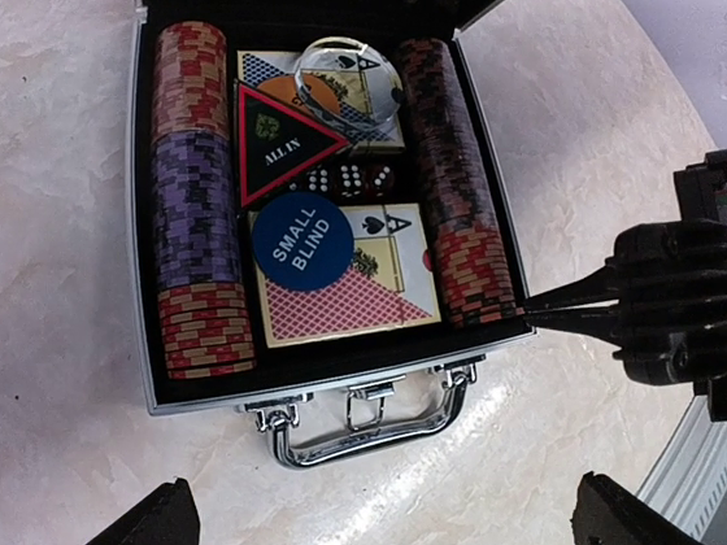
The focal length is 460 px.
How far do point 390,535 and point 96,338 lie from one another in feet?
0.60

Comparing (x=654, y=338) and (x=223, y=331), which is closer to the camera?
(x=654, y=338)

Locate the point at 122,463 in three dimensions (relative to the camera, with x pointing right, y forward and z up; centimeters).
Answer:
(-11.6, 18.5, -9.0)

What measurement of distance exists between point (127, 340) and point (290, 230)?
3.77 inches

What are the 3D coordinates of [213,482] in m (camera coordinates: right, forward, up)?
(-0.073, 0.198, -0.101)

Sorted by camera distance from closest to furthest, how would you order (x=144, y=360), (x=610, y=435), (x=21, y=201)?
(x=144, y=360) → (x=21, y=201) → (x=610, y=435)

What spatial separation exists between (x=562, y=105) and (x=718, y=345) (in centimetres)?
33.5

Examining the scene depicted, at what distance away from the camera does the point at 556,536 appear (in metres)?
0.26

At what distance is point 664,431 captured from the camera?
12.44 inches

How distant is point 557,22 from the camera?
1.285 feet

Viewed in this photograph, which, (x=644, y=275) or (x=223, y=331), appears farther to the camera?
(x=223, y=331)

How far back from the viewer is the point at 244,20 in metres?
0.22

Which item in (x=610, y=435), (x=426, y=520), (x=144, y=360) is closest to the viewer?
(x=144, y=360)

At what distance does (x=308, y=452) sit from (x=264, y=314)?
72 millimetres

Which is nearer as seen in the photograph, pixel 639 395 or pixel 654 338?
pixel 654 338

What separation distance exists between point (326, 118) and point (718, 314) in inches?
7.91

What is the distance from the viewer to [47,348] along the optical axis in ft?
0.60

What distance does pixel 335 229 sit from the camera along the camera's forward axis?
0.718 ft

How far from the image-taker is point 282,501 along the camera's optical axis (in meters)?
0.21

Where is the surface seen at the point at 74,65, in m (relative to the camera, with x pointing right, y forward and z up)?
(-0.172, 0.216, 0.124)

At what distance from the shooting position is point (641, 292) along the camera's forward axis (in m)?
0.08

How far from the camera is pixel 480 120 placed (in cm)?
26.7

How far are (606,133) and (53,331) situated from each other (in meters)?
0.45
